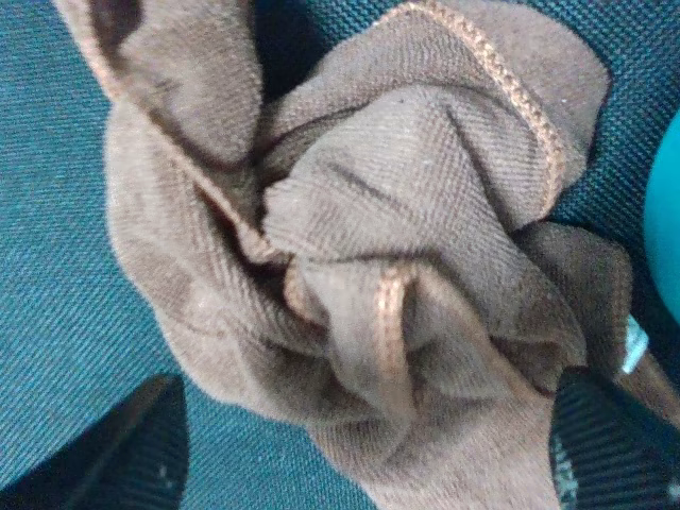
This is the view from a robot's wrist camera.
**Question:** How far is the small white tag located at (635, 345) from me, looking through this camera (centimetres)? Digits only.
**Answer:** 18.1

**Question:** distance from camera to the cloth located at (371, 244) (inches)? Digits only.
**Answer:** 5.1

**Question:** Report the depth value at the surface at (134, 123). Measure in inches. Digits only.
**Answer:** 5.2

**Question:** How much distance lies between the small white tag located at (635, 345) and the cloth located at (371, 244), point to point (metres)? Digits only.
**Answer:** 0.095

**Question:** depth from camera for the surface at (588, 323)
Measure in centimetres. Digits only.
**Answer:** 16.8

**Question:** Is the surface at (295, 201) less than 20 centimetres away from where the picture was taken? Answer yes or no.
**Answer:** yes

